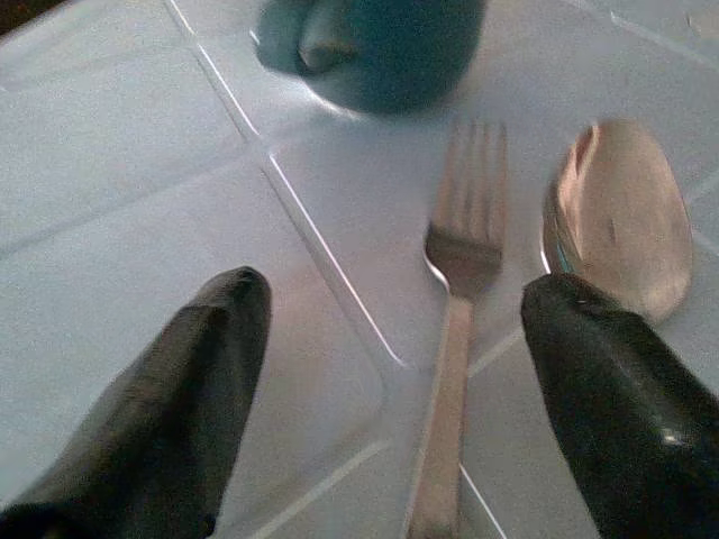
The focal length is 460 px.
(1) Where along the depth axis is the spot at pixel column 85, row 325, counting from the camera? I need it in inches. Use a full sentence.
Solution: The camera is separated from the spot at pixel column 85, row 325 by 4.4 inches.
(2) Where along the depth axis is the fork at column 458, row 304, counting from the camera? I need it in inches. Use a full sentence.
Solution: The camera is separated from the fork at column 458, row 304 by 4.6 inches.
(3) Where along the depth axis is the spoon at column 620, row 212, counting from the camera? I need it in inches. Use a full sentence.
Solution: The camera is separated from the spoon at column 620, row 212 by 4.8 inches.
(4) Where along the depth axis is the spot at pixel column 627, row 183, counting from the camera? I need it in inches. Use a full sentence.
Solution: The camera is separated from the spot at pixel column 627, row 183 by 4.9 inches.
(5) Where along the depth axis is the spot at pixel column 624, row 39, counting from the camera? I need it in inches. Use a full sentence.
Solution: The camera is separated from the spot at pixel column 624, row 39 by 8.5 inches.
